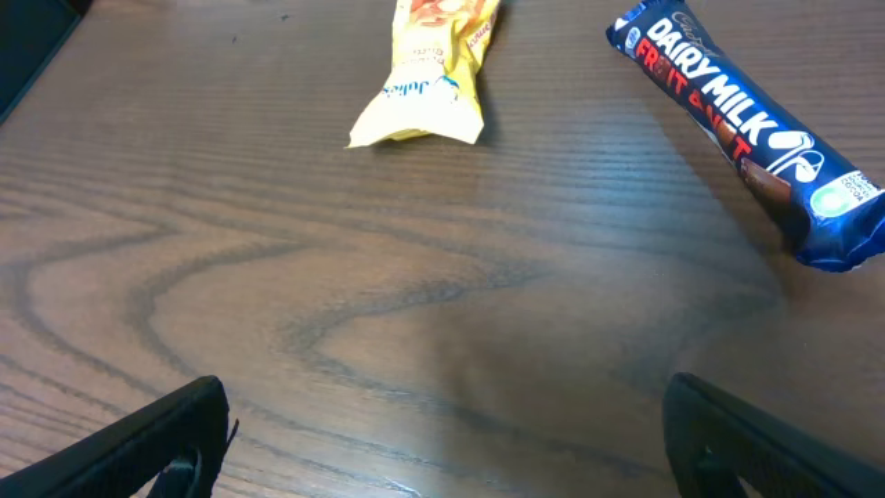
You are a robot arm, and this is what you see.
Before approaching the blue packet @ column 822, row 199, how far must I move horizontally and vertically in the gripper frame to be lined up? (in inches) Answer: right: 5.0, up: 1.0
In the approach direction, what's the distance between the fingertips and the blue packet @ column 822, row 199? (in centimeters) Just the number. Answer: 6.8
